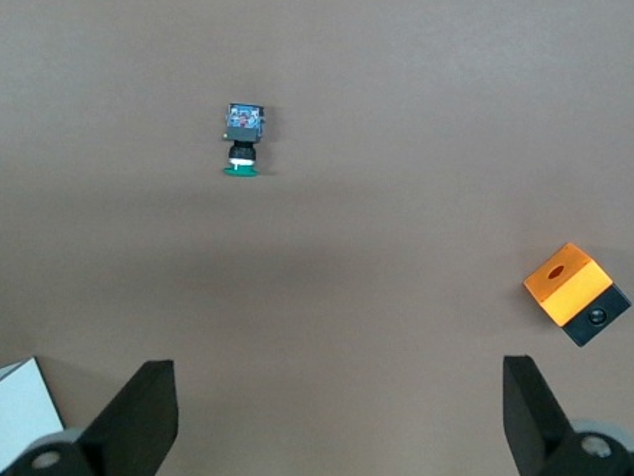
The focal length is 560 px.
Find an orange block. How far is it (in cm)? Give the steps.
Location: (570, 281)
Edges: (542, 305), (593, 261)
Apparent span = sqrt((593 - 542)^2 + (305 - 261)^2) = 67 px
Real span ≈ 6.9 cm
Depth = focal length * real span / apparent span = 560 * 6.9 / 67 = 57.7 cm
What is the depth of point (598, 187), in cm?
62.9
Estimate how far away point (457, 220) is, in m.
0.64
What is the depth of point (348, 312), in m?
0.65
